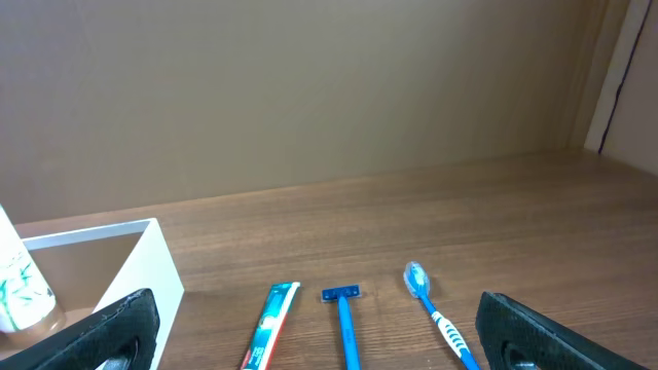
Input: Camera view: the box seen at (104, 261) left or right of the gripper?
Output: left
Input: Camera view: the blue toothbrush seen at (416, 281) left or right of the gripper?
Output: right
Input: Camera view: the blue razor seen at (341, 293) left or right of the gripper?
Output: right
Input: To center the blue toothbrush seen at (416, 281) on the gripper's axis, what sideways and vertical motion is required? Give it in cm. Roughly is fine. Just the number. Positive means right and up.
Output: [9, -16]
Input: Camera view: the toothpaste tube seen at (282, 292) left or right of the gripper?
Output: left
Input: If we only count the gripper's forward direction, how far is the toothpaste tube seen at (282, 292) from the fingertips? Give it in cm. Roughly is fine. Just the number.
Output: 20
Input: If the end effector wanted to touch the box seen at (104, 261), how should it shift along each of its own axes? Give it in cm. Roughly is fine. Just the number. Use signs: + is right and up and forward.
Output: [-24, -16, 22]
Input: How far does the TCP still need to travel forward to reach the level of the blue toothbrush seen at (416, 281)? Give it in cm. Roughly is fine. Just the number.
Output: 20
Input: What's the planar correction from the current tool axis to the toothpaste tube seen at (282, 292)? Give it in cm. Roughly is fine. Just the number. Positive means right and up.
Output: [-5, -18]
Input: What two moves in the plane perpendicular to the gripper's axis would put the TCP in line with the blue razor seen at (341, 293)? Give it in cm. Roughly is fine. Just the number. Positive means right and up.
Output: [2, -18]
